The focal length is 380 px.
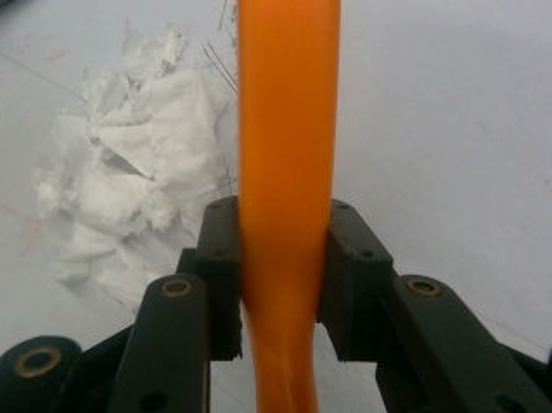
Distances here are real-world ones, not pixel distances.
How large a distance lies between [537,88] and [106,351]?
0.736 ft

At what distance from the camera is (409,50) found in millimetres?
217

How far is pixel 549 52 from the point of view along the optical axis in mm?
203

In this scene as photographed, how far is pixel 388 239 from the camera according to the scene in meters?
0.19

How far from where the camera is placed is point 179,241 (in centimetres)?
20.6

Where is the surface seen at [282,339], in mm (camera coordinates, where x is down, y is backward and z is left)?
(33, -93, -2)

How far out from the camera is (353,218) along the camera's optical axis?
3.80 inches

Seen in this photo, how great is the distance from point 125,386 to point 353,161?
0.566 feet

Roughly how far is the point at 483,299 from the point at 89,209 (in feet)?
0.71

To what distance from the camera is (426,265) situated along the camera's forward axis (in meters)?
0.18

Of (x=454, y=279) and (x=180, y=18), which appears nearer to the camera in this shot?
(x=454, y=279)

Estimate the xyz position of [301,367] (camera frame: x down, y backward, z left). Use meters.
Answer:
(0.041, -0.096, -0.006)

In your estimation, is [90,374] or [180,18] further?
[180,18]

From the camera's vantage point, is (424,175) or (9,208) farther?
(9,208)

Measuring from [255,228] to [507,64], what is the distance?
188 millimetres

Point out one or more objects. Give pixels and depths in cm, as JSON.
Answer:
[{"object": "paper", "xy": [128, 173], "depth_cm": 22.7}, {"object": "handle", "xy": [289, 104], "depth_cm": 8.2}]

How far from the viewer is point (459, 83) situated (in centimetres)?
20.6

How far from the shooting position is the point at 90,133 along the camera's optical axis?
0.798 ft
